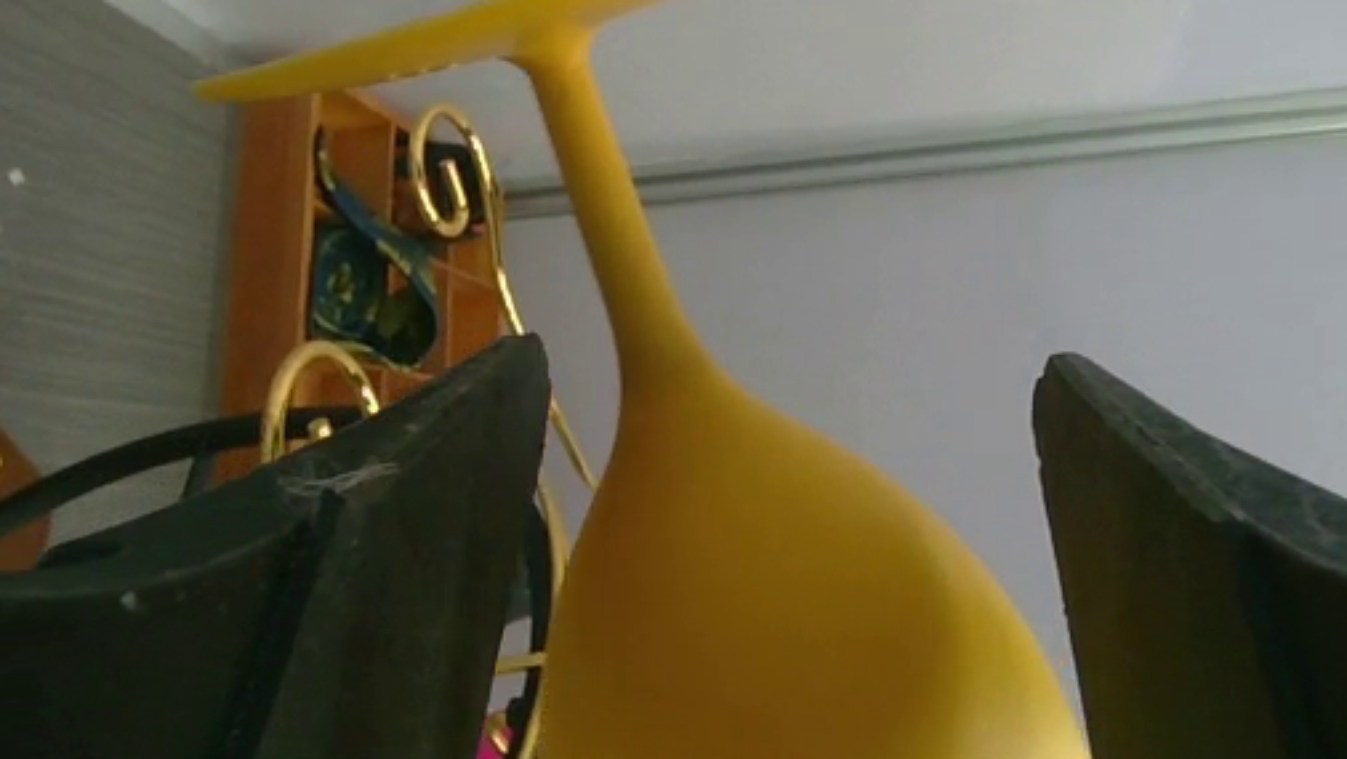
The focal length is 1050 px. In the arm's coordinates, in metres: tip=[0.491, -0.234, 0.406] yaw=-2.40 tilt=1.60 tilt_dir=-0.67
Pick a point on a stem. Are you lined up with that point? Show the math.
Stem: pixel (658, 344)
Where the gripper would land, going straight down: (697, 373)
Offset right in the picture ~ -0.008 m
Offset up in the picture ~ -0.001 m
Picture right, in the arm's axes = (cos(yaw), sin(yaw)) = (cos(-2.40), sin(-2.40)) = (-0.737, -0.675)
Picture up, in the arm's axes = (-sin(yaw), cos(yaw)) = (0.675, -0.737)
Move = offset right * picture right + offset up * picture up = -0.008 * (-0.737, -0.675) + (-0.001) * (0.675, -0.737) = (0.005, 0.006) m
Target = tip + move = (0.491, -0.234) + (0.005, 0.006) = (0.496, -0.228) m
Length of the move = sqrt(0.005**2 + 0.006**2) = 0.008 m
Lined up (within 0.02 m)? 0.008 < 0.02, so yes
